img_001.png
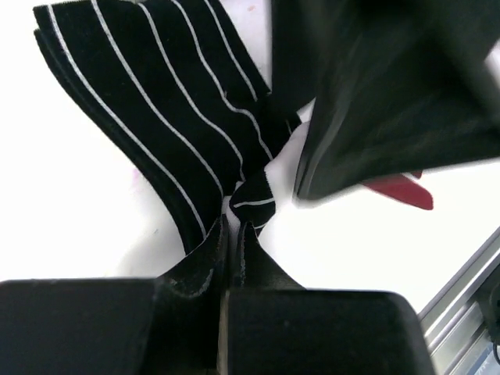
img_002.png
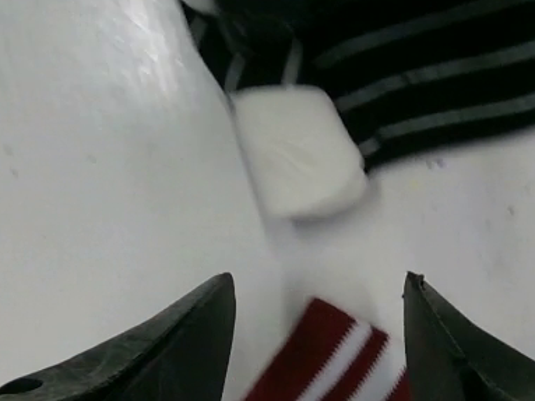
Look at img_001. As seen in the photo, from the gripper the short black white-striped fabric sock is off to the left.
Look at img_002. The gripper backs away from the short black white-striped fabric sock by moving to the left.
